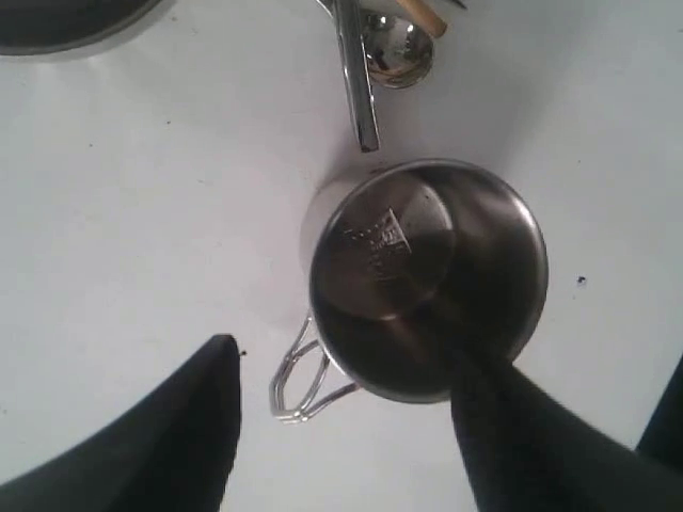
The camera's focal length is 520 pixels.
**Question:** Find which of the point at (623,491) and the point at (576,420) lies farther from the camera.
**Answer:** point at (576,420)

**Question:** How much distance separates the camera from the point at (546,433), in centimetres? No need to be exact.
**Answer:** 8

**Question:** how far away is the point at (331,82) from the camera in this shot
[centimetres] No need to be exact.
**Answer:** 23

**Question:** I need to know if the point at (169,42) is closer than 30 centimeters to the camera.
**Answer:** Yep.

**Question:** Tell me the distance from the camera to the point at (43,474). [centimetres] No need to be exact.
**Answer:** 7

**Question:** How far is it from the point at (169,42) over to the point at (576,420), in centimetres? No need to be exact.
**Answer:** 20

